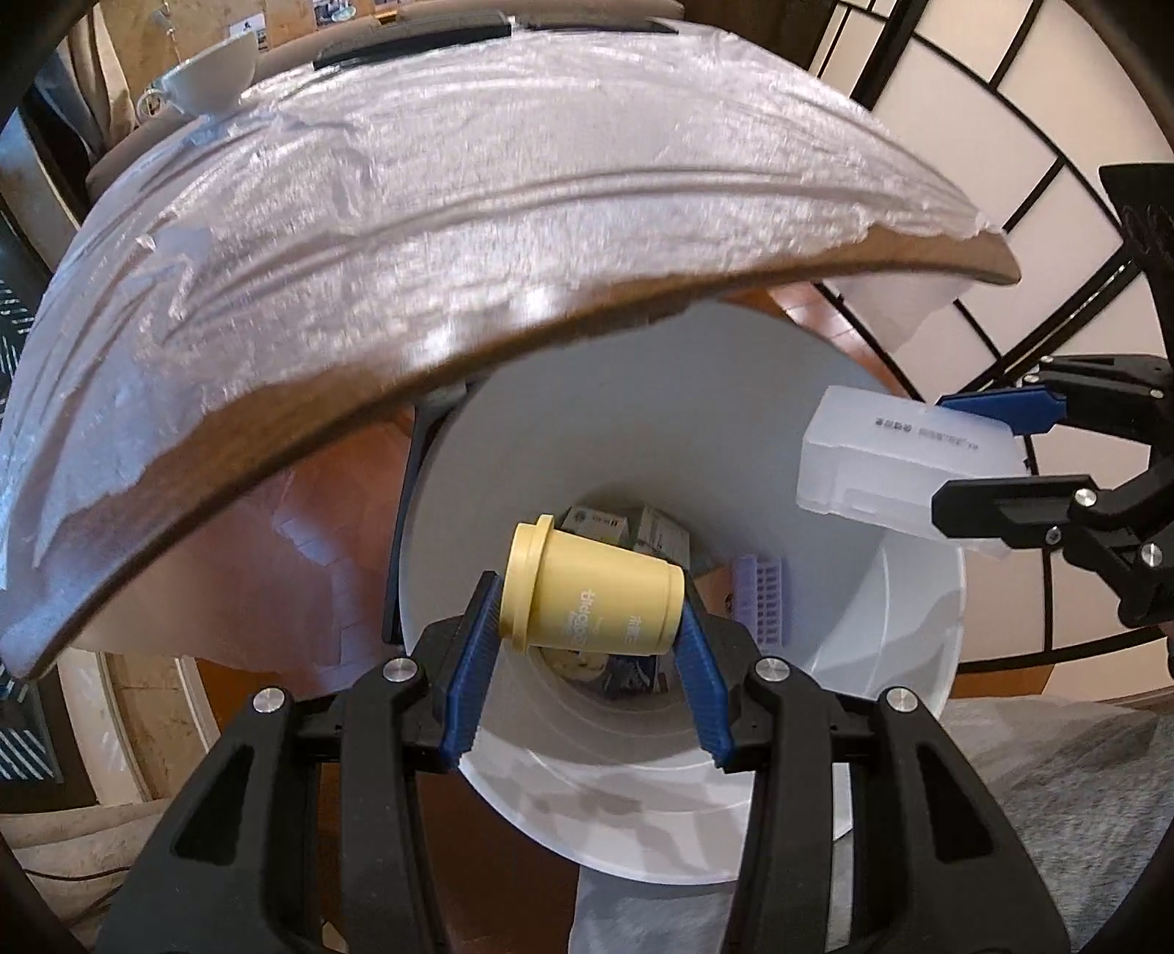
Which is closer to where the photo was taken from, the white trash bin at [880, 660] or the box at [894, 470]? Answer in a sentence. The box is nearer.
I need to know which of the table at [439, 219] and the yellow lidded cup at [594, 599] is farther from the camera. Answer in a sentence. The table is further away.
Along its longest axis, how long is the yellow lidded cup at [594, 599]? Tell me briefly. About 1.6 inches, I think.
Would the yellow lidded cup at [594, 599] go between two walls 0.46 inches apart? (yes/no) No
